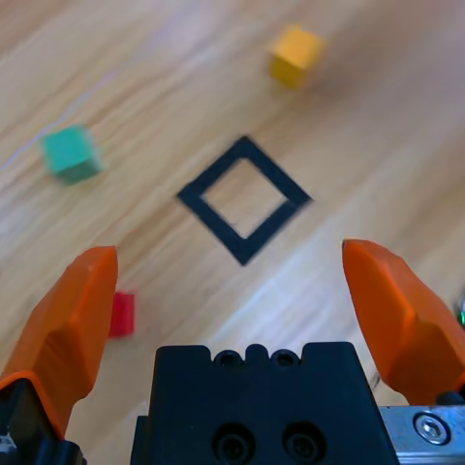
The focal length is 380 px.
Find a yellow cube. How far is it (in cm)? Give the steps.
Location: (297, 50)
Opposite edges: (276, 44), (310, 66)
Size in pixels = sqrt((310 - 276)**2 + (66 - 44)**2) = 40 px
Actual size ~ 4.2 cm
Distance = focal length * actual size / size in pixels = 380 * 4.2 / 40 = 39.9 cm
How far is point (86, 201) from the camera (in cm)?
40.1
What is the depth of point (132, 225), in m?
0.395
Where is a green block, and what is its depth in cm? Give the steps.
Location: (71, 155)
Opposite edges: (61, 129), (80, 180)
Size in pixels = sqrt((80 - 61)**2 + (180 - 129)**2) = 54 px
Actual size ~ 5.3 cm
Distance = focal length * actual size / size in pixels = 380 * 5.3 / 54 = 37.3 cm
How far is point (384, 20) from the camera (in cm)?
43.3
